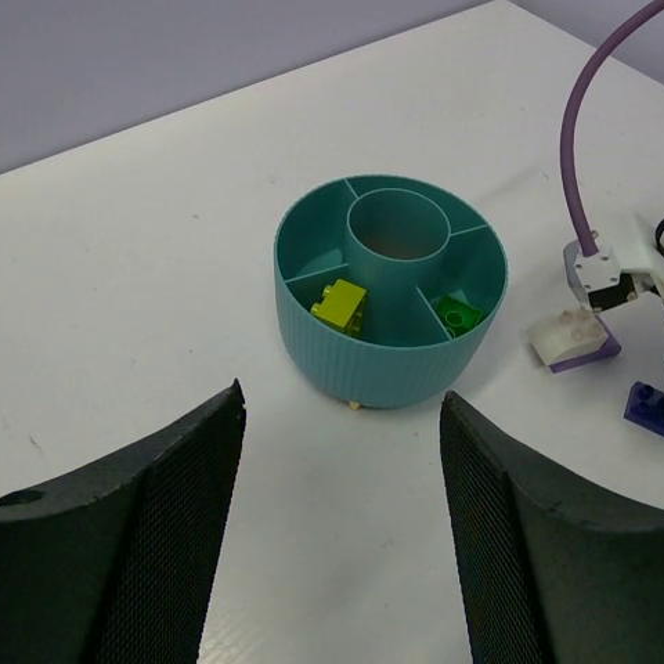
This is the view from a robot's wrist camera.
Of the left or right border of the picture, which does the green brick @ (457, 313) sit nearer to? right
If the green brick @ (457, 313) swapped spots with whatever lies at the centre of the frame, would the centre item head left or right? right
